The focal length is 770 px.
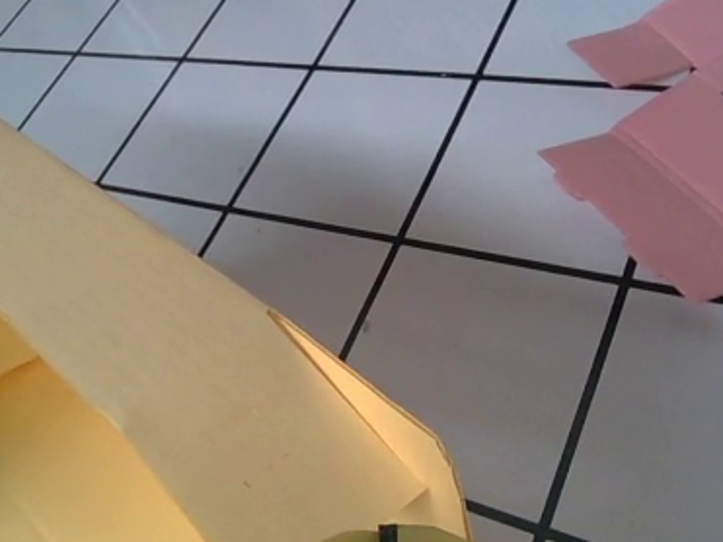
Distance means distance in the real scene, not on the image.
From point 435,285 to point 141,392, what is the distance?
0.203 m

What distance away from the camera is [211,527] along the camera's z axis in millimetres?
114

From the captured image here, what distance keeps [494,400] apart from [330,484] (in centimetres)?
17.1

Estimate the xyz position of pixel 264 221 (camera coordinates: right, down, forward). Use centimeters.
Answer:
(-4.8, -2.4, 37.9)

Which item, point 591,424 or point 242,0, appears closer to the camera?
point 591,424

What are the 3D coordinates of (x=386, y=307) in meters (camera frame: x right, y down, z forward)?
(0.011, 0.015, 0.325)

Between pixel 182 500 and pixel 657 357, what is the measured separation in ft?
0.670

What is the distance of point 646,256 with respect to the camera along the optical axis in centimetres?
29.5

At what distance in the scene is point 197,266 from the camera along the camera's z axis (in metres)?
0.161

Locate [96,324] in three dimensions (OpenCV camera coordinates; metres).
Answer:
(-0.050, 0.010, 0.145)

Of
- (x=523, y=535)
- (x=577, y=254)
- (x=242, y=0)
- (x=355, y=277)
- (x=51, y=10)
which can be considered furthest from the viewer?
(x=51, y=10)

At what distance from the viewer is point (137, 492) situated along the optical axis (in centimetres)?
24.9

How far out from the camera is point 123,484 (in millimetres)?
251

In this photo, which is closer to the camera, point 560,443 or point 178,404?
point 178,404

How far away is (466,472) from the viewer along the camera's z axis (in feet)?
0.896

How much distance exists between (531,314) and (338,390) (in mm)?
175

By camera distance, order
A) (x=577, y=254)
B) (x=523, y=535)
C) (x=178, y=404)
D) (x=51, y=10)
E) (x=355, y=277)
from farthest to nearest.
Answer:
1. (x=51, y=10)
2. (x=355, y=277)
3. (x=577, y=254)
4. (x=523, y=535)
5. (x=178, y=404)

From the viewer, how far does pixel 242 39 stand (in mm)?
472

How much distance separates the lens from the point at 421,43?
411 mm

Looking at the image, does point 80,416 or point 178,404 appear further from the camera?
point 80,416

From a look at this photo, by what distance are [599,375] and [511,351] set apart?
3.4 centimetres

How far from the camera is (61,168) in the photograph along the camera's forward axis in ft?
0.644

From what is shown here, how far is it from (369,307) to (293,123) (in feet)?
0.432
